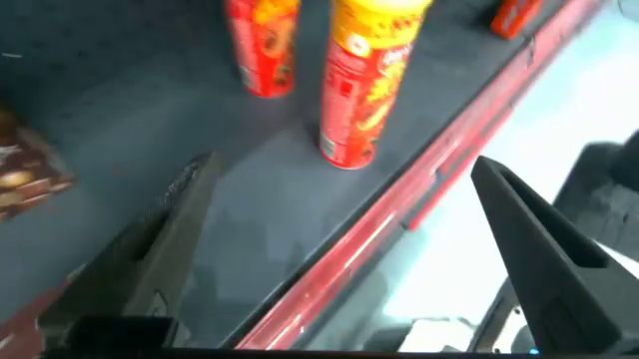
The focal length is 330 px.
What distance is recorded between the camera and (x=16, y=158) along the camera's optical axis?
0.28 meters

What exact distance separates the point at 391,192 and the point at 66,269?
1.118ft

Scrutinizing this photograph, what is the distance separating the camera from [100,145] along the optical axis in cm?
36.5

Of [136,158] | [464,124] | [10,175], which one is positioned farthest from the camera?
[464,124]

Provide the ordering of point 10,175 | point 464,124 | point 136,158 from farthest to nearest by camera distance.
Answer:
point 464,124
point 136,158
point 10,175

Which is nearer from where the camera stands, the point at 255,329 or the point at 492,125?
the point at 255,329

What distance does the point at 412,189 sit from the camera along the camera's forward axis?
0.40m

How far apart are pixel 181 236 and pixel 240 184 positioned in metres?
0.27

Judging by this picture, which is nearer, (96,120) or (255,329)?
(255,329)

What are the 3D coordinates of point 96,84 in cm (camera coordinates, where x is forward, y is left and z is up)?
(38.1, 26.6, 11.8)

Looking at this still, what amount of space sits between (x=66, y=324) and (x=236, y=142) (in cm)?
33.7

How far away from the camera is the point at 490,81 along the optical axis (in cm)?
49.9

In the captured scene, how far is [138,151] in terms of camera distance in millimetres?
368

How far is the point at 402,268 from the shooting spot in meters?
0.38

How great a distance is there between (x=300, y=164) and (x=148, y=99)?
207 mm

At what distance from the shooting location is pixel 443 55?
0.52m

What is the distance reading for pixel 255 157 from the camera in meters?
0.38

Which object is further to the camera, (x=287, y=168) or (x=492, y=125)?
(x=492, y=125)

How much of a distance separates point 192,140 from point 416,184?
278 millimetres

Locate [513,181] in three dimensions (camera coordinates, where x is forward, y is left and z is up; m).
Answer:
(0.109, -0.065, 0.001)

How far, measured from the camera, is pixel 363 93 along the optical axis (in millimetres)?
274

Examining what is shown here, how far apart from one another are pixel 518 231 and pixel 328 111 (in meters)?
0.24

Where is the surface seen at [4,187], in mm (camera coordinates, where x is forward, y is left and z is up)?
(297, 293, -4)
